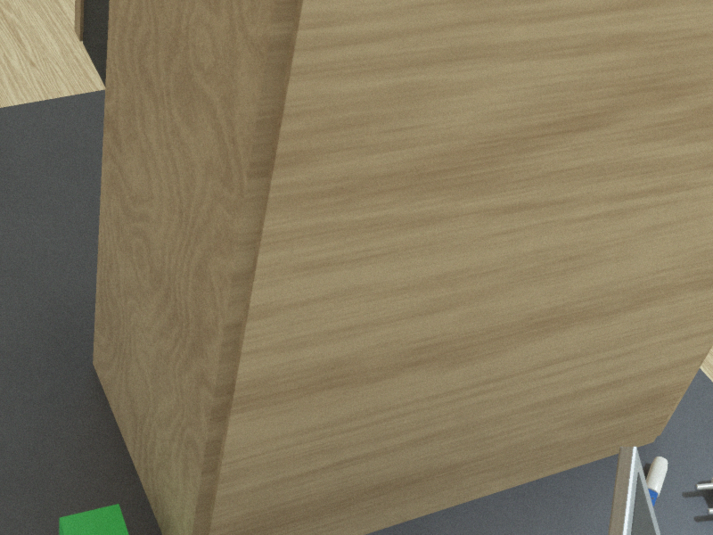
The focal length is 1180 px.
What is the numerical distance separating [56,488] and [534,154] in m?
0.363

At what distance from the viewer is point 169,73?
52.8cm

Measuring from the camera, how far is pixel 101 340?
0.747 m

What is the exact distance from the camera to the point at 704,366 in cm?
220.6

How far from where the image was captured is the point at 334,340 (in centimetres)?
56.5

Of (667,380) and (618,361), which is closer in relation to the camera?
(618,361)

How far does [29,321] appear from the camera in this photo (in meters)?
0.796

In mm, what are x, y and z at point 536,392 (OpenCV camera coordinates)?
(106, 73, 694)

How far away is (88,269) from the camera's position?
0.840 m

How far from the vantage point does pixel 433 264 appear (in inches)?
21.92

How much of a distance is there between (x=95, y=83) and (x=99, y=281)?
72.50 inches

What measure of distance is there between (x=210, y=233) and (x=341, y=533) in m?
0.265

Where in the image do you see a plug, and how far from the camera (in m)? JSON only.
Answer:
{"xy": [656, 477], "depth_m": 0.786}

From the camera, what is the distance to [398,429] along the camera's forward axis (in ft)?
2.139

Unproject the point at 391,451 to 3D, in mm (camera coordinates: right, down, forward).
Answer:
(20, 104, 666)

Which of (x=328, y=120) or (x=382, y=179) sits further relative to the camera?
(x=382, y=179)

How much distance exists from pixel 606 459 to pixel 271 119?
44.8cm

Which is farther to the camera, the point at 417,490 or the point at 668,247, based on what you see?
the point at 417,490
